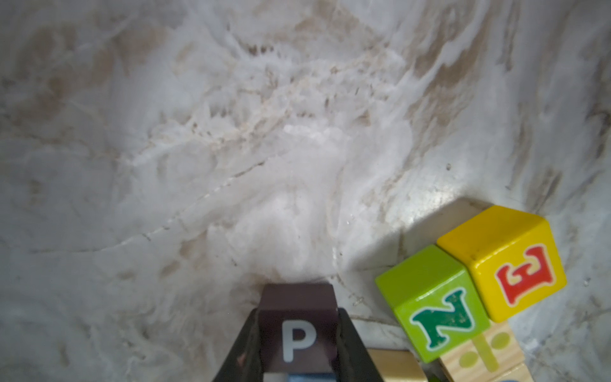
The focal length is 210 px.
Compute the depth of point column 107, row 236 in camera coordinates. 8.6 cm.
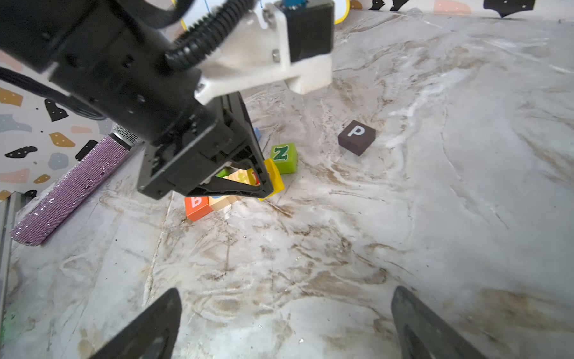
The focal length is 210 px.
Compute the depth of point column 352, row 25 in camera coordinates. 38.7 cm.
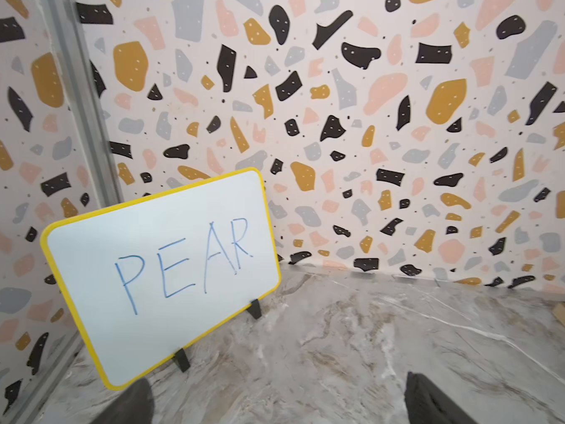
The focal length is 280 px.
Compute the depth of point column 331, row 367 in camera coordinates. 40.9 cm.
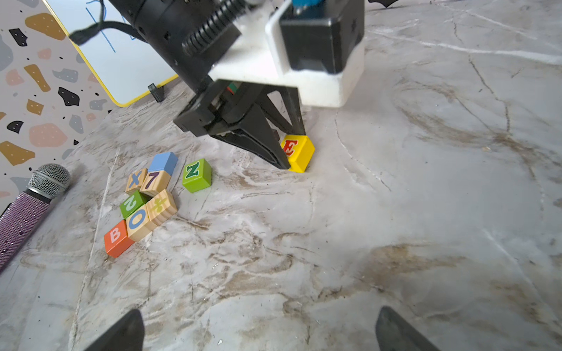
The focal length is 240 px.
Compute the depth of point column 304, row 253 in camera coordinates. 19.7 cm.
